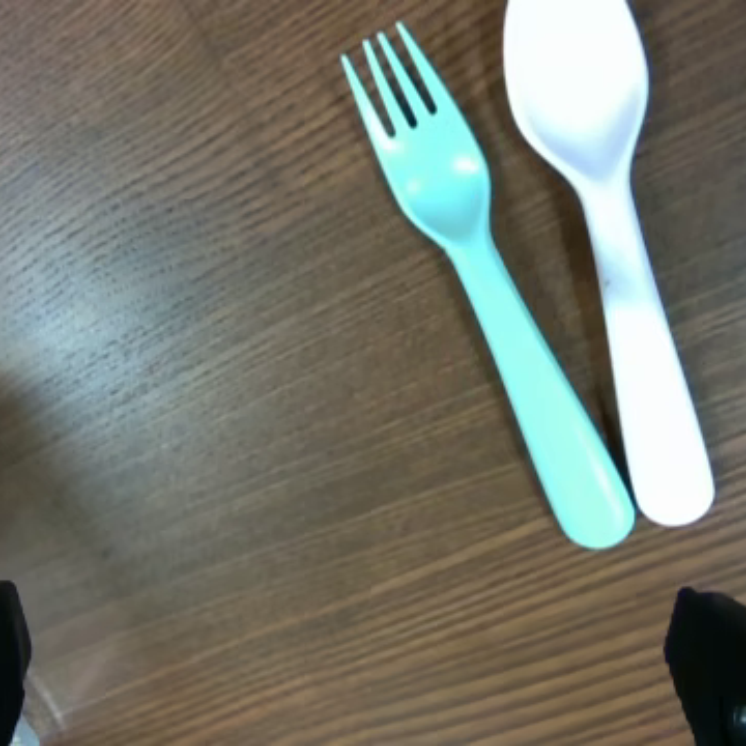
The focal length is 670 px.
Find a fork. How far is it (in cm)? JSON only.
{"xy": [427, 152], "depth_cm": 17.7}
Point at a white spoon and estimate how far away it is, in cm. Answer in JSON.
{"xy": [575, 63], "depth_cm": 16.3}
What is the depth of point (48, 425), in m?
0.23
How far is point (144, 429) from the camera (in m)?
0.23
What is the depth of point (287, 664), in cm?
24.7
